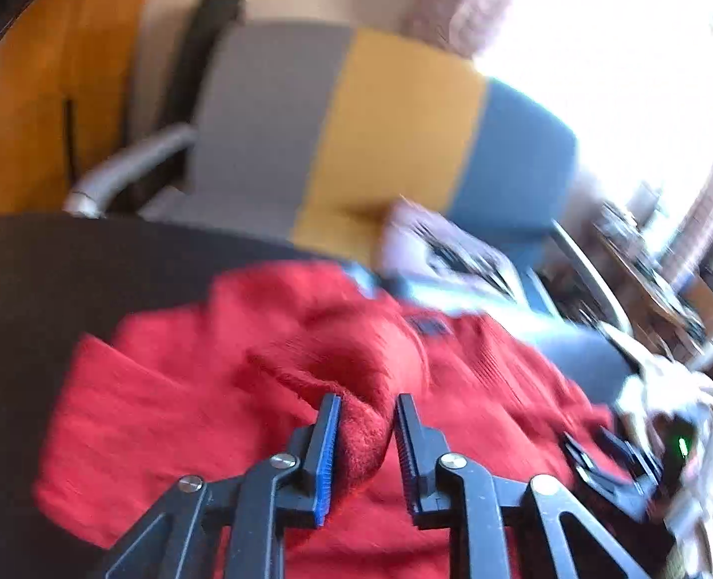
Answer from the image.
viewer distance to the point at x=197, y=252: 29.4 cm
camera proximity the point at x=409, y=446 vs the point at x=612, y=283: The point at x=409, y=446
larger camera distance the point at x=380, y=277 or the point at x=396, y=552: The point at x=380, y=277
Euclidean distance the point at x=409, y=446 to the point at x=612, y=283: 151.2 cm
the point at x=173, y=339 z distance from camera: 20.2 cm
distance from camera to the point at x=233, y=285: 25.3 cm
